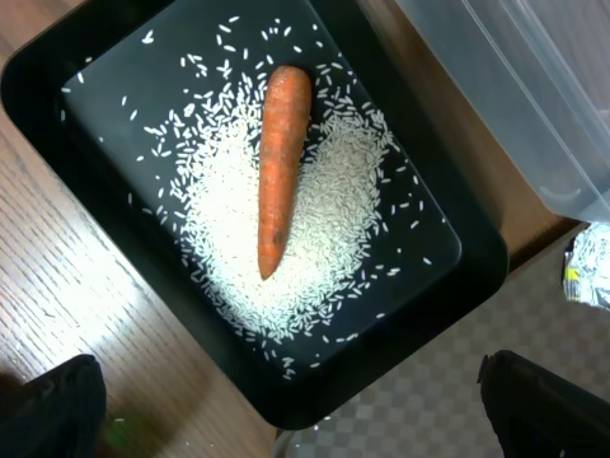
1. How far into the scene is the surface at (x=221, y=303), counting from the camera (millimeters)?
The surface at (x=221, y=303) sits about 277 mm away.
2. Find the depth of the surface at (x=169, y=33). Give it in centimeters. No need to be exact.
24 cm, roughly.
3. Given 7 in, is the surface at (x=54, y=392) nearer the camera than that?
Yes
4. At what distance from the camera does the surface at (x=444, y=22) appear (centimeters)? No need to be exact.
I'd say 24 cm.
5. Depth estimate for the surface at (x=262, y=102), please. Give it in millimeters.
Around 259 mm.
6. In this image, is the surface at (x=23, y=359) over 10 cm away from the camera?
Yes
